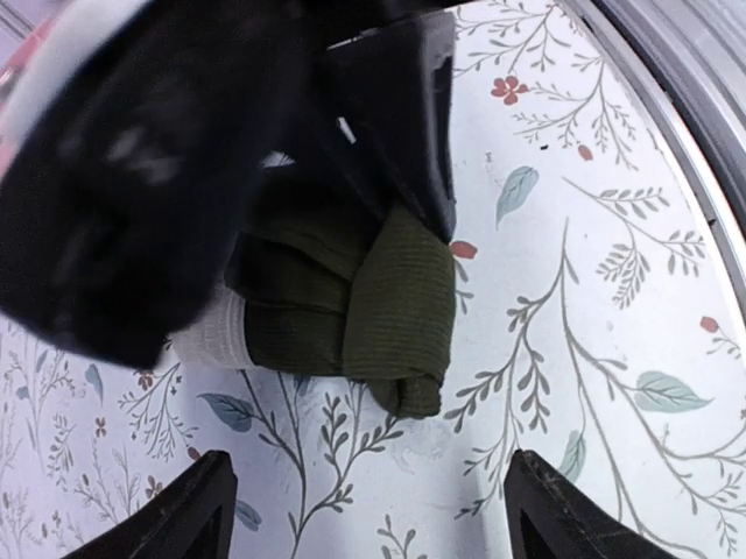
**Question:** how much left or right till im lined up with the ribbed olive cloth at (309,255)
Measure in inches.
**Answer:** left 0.8

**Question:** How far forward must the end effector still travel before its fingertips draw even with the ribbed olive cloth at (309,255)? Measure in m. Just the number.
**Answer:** 0.065

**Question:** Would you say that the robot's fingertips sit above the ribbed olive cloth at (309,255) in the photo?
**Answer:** no

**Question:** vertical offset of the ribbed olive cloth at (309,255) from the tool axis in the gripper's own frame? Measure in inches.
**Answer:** up 1.3

